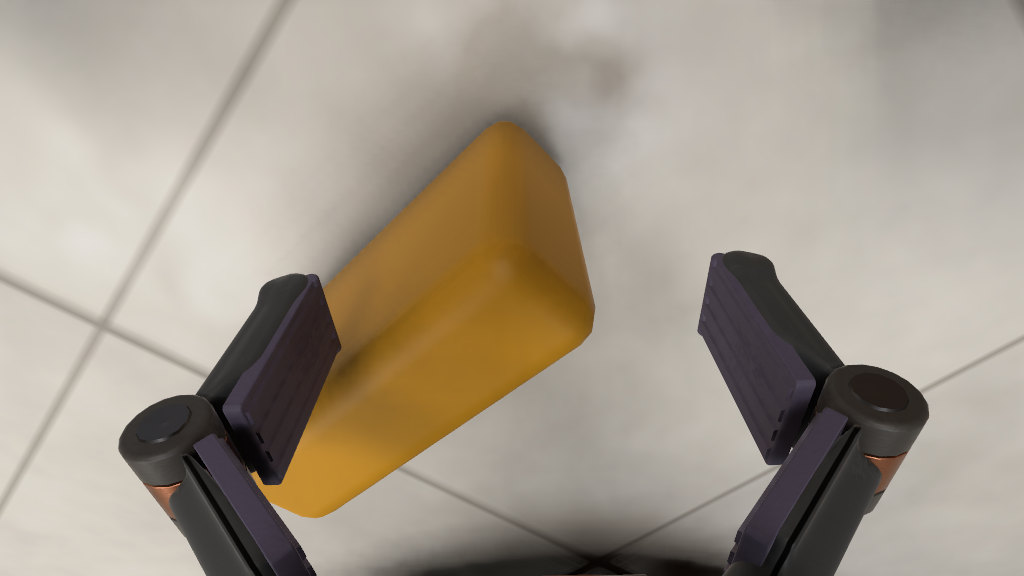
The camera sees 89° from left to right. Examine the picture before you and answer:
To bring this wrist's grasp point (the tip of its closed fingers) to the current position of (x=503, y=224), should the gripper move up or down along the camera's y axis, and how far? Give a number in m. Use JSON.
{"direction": "up", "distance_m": 0.019}

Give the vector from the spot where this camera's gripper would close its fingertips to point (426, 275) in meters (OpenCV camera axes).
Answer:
(-0.023, -0.006, 0.000)

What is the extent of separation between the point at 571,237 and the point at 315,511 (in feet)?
0.401

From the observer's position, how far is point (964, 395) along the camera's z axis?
0.951 feet

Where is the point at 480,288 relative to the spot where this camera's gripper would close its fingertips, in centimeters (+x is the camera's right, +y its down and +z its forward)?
(-0.8, -0.3, -1.5)

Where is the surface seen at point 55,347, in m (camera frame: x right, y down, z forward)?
(-0.228, 0.030, 0.262)

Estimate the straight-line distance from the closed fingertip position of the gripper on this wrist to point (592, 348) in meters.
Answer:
0.139

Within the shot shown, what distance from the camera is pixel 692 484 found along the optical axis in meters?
0.336

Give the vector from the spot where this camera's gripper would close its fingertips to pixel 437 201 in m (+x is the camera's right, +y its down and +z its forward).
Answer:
(-0.026, -0.032, 0.040)

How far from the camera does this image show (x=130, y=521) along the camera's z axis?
1.163ft

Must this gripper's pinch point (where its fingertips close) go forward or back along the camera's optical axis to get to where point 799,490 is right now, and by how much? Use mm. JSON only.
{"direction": "back", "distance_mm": 61}

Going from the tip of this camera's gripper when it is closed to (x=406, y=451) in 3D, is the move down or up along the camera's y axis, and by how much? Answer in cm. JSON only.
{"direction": "down", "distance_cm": 4.5}

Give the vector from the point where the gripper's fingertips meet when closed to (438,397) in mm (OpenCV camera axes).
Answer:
(-21, 26, 5)

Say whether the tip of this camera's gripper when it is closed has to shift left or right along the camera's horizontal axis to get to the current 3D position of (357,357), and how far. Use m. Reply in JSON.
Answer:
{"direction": "left", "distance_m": 0.042}

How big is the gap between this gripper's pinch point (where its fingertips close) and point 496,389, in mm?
25

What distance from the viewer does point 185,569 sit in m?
0.393

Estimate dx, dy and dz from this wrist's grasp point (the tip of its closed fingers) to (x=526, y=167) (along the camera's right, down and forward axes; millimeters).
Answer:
(4, -40, 25)

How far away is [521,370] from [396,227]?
3.49 inches

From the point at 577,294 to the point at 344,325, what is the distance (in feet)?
0.258

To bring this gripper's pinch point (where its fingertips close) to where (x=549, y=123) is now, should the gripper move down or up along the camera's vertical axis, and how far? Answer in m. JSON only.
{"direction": "up", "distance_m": 0.066}
